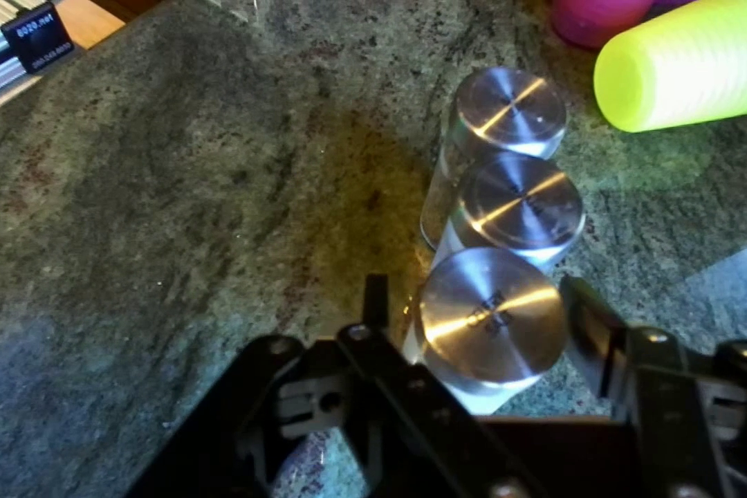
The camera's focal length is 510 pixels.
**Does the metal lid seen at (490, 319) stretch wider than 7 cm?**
no

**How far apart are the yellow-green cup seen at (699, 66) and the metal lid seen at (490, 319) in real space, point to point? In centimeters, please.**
23.0 cm

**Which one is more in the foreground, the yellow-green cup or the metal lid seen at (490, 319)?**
the metal lid

